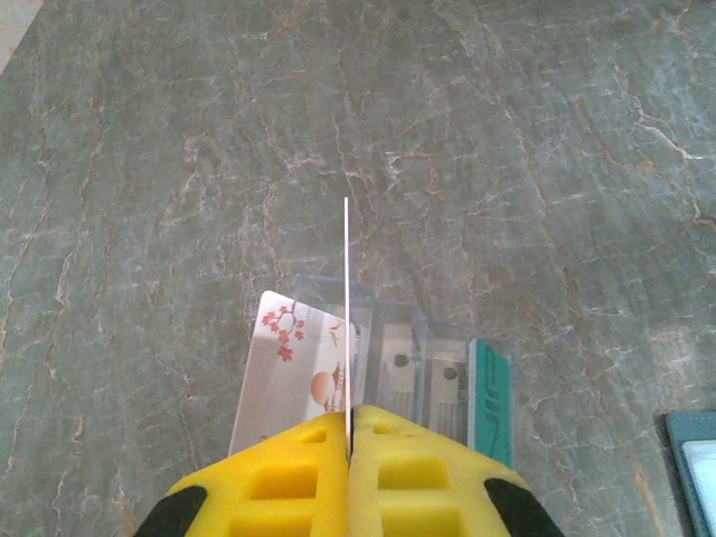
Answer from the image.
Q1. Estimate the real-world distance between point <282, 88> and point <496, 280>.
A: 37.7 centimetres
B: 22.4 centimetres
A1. B

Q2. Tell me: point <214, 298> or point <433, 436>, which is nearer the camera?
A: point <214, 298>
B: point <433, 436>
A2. B

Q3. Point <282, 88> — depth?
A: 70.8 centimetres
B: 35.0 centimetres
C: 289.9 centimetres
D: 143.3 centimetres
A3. B

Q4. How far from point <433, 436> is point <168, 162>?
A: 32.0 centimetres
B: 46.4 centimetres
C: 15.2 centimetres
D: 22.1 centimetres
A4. A

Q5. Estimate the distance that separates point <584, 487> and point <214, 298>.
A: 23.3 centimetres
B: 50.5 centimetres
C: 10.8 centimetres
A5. A

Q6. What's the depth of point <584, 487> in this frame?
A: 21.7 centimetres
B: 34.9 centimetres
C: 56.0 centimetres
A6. A

